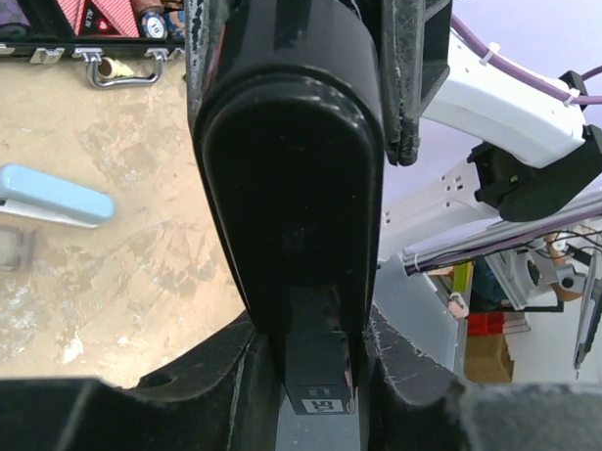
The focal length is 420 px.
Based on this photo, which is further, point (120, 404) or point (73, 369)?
point (73, 369)

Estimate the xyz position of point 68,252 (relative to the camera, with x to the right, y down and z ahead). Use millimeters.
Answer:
(-233, 28, 446)

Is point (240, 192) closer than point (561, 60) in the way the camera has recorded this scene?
Yes

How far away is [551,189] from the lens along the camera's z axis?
14.54 inches

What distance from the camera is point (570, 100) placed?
325 millimetres

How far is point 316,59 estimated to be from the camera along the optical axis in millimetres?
53

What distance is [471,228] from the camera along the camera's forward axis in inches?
33.79

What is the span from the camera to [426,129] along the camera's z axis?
764 mm

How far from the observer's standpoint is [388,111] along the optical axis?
8.2 cm

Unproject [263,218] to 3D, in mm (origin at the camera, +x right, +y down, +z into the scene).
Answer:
(-6, -1, 66)

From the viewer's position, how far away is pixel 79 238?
1.507ft

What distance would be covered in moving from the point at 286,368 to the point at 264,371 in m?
0.014

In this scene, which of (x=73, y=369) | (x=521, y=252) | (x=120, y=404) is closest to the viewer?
(x=120, y=404)

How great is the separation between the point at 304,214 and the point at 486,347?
2890 millimetres

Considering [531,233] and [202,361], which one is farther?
[531,233]

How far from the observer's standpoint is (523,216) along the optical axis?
41.3cm

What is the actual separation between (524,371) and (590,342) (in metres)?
2.246

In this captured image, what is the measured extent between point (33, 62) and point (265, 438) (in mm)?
514

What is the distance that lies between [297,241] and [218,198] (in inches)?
0.57

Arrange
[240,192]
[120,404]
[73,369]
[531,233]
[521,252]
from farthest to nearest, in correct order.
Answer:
1. [521,252]
2. [531,233]
3. [73,369]
4. [240,192]
5. [120,404]

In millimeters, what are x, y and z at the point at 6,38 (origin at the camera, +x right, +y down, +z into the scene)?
(-282, -180, 432)

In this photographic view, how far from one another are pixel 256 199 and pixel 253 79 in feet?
0.057

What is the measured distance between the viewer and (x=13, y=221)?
1.381 ft
